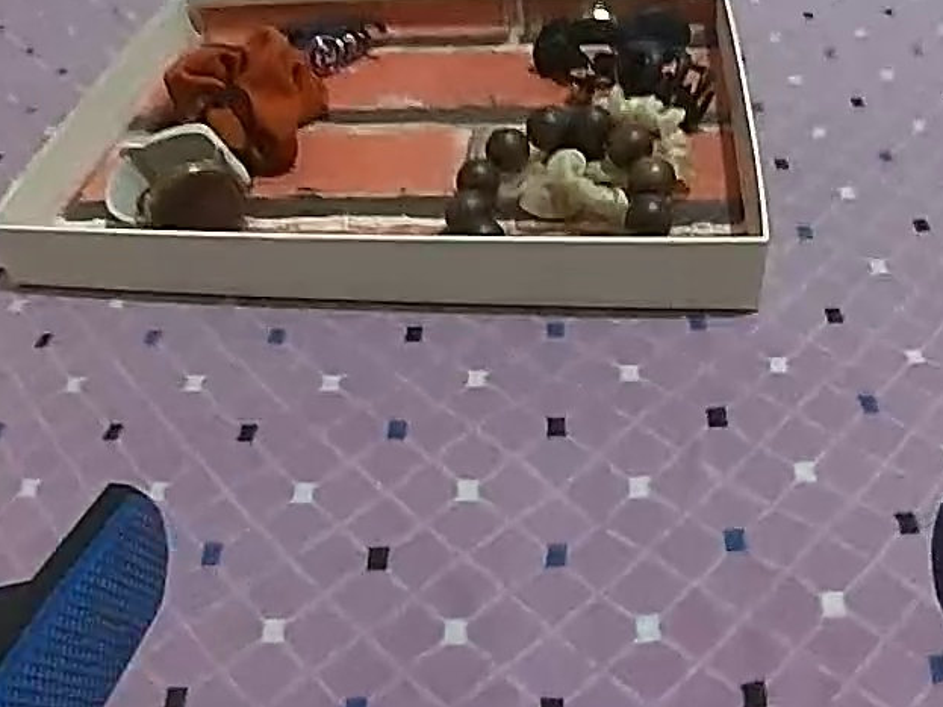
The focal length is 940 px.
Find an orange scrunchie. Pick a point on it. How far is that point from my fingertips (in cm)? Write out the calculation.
Where the fingertips would meet: pixel (546, 489), depth ≈ 12.9 cm
Orange scrunchie: pixel (250, 90), depth ≈ 42.5 cm
Forward = object depth - fingertip depth = 42.5 - 12.9 = 29.6 cm
Right of the fingertips ≈ -13.7 cm
Down from the fingertips ≈ -10.3 cm
Total distance = √(forward² + right² + down²) = √(29.6² + (-13.7)² + (-10.3)²) = 34.2 cm
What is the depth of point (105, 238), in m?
0.360
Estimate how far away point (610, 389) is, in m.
0.320
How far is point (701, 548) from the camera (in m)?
0.265
